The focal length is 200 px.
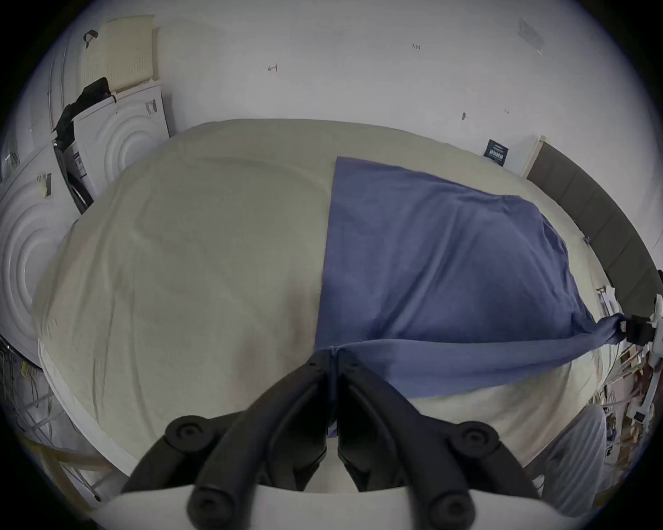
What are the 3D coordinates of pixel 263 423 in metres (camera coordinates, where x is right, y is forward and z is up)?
(-0.022, 0.048, -0.050)

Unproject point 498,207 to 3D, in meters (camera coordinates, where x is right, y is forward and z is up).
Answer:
(0.393, 0.356, 0.139)

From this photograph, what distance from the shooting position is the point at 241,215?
0.261 meters

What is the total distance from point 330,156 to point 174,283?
1.300 feet

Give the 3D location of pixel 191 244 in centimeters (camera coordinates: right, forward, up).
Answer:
(-18.4, 22.3, 2.7)

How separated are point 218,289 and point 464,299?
0.280 m

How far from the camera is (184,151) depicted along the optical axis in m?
0.465

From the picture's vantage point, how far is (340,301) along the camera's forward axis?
0.651ft

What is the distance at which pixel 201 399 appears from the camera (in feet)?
0.410

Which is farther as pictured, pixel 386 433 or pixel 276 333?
pixel 276 333

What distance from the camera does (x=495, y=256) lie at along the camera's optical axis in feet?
0.847

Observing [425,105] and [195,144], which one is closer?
[195,144]

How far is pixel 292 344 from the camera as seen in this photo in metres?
0.166

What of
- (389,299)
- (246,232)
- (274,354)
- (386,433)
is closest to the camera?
(386,433)

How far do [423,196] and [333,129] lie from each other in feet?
1.626

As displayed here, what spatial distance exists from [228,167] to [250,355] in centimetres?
38.1

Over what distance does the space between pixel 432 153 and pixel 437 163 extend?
0.378 feet

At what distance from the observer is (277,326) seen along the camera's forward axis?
174mm

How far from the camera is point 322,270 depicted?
21.8 cm

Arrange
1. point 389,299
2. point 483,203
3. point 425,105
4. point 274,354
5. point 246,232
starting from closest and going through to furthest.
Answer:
point 274,354, point 389,299, point 246,232, point 483,203, point 425,105

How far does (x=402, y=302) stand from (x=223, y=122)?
1.121 meters

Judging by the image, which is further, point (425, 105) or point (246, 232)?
point (425, 105)

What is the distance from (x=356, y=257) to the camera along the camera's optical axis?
0.233 meters
